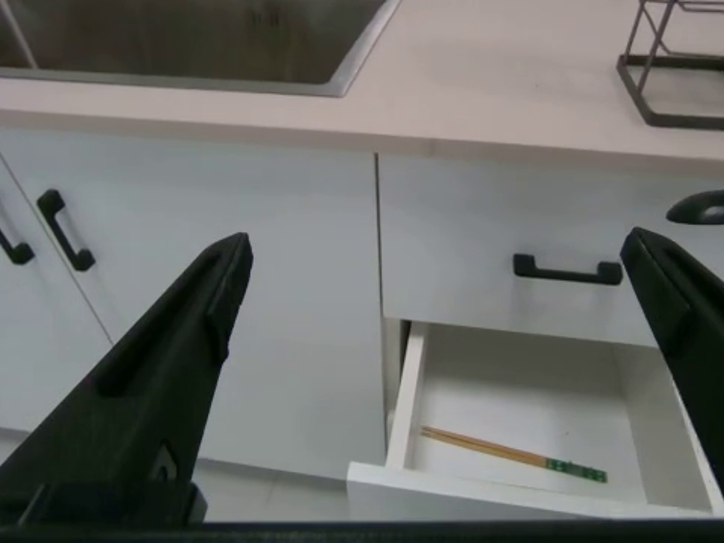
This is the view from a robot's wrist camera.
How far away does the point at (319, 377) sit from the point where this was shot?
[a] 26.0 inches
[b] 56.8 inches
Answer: a
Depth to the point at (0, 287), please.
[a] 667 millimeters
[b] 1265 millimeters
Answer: a
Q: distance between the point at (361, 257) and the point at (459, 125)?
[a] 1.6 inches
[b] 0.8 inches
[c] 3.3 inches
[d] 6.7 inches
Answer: d
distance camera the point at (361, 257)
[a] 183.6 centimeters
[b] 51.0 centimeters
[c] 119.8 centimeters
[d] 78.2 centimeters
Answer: b
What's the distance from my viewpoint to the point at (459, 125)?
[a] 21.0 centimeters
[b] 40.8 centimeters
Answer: b
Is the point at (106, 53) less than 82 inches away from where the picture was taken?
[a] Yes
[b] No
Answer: a
